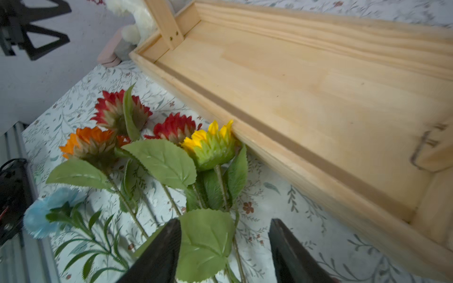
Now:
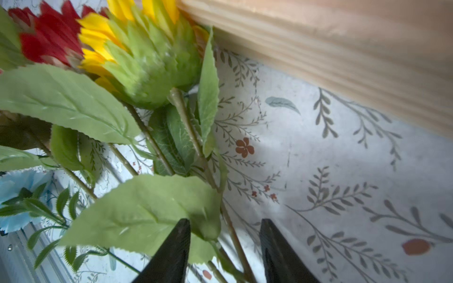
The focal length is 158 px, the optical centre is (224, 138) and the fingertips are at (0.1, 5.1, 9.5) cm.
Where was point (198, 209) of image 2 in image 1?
[223, 235]
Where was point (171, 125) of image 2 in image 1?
[207, 183]
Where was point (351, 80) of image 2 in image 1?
[301, 185]
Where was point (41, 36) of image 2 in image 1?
[163, 125]
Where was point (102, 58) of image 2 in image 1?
[194, 144]
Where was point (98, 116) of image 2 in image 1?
[172, 168]
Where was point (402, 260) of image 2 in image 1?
out of view
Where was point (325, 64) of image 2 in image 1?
[291, 176]
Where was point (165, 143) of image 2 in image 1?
[201, 193]
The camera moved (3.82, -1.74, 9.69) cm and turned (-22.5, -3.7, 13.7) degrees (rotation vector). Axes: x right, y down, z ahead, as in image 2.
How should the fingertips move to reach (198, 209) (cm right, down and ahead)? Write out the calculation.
Match in image 1: (223, 235)
Lens distortion: small, but non-square pixels can throw off triangulation
Depth by eye ≈ 9.0 cm
Right of the camera ≈ -1.5 cm
Down from the camera ≈ 3.8 cm
Offset = (right, down, depth) − fingertips = (-1.5, 3.8, 9.0) − (0.1, 5.1, 9.5) = (-1.6, -1.3, -0.5) cm
Between the fingers? maybe
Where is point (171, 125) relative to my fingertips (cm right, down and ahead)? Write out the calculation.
Match in image 1: (207, 183)
Lens distortion: small
Corrected for the turn = (207, 183) rotated by (22.5, 3.7, -13.7) degrees = (221, 122)
Shift in x = 221 − 171 = 50 px
Pixels from centre = 221 − 224 = -3 px
Depth = (focal length × move right − pixels from centre × move ahead) / shift = (158 × 3.82 − (-3) × 9.69) / 50 = (603.56 − (-29.07)) / 50 = 632.63 / 50 = 12.7 cm
Right of the camera = (x − centre x) × depth / focal length = (171 − 224) × 12.7 / 158 = -4.3 cm
Down from the camera = (y − centre y) × depth / focal length = (125 − 138) × 12.7 / 158 = -1.0 cm
Offset = (right, down, depth) − fingertips = (-4.3, -1.0, 12.7) − (0.1, 5.1, 9.5) = (-4.4, -6.1, 3.2) cm
Between the fingers? no
